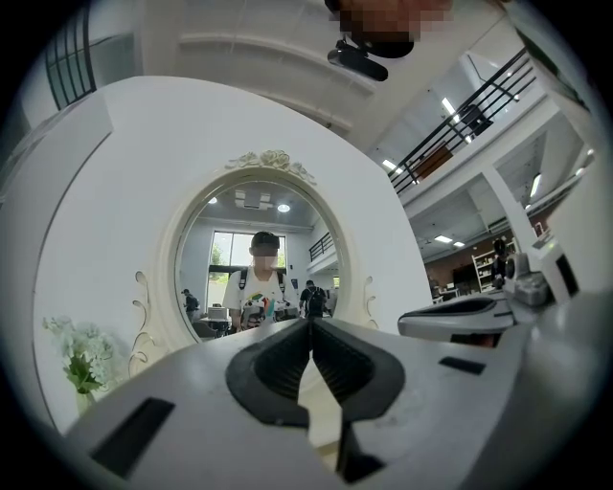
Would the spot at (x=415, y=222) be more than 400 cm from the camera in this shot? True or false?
False.
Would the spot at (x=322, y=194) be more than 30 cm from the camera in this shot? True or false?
True.
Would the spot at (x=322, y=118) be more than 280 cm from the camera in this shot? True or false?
True.
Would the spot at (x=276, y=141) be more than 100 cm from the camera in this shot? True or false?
False.
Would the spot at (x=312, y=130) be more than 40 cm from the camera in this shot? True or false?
True.
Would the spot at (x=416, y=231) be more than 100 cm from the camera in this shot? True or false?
True.
